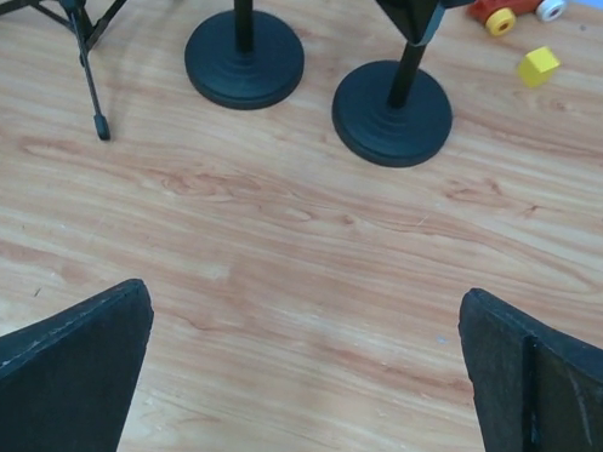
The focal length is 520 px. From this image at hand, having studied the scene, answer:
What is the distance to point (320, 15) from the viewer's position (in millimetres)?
537

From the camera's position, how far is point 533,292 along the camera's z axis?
1.403 ft

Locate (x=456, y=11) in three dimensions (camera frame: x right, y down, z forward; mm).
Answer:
(167, -230, 551)

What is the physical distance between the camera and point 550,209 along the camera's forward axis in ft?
1.51

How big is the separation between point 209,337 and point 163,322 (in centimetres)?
3.7

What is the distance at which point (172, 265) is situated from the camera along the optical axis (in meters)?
0.42

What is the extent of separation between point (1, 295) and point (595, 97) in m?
0.57

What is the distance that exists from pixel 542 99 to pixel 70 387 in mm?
521

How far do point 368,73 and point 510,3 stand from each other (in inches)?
7.02

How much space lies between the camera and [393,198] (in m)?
0.46

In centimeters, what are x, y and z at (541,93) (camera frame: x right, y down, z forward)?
(24.2, -13.3, 51.2)

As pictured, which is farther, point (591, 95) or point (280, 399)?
point (591, 95)

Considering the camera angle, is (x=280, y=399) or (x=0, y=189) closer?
(x=280, y=399)

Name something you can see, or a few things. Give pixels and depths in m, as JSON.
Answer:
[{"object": "yellow cube", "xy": [539, 63], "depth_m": 0.497}]

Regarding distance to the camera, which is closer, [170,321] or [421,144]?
[170,321]

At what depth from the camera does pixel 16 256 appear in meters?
0.42

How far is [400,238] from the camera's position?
0.44 m

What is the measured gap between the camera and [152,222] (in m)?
0.43
